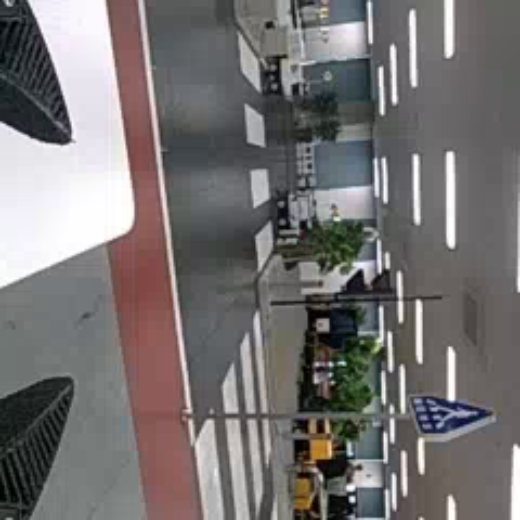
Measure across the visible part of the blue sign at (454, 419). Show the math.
Real size: about 46.0 cm
Opposite edges: (414, 419), (492, 419)
Apparent size = 492 - 414 = 78 px
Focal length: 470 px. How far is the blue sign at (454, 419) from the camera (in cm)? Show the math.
Depth = focal length * real size / apparent size = 470 * 46.0 / 78 = 277.2 cm
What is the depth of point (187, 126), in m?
3.790
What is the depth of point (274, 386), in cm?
760.0
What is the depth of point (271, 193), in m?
9.271
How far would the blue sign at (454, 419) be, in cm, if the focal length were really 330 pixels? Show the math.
Depth = focal length * real size / apparent size = 330 * 46.0 / 78 = 194.6 cm
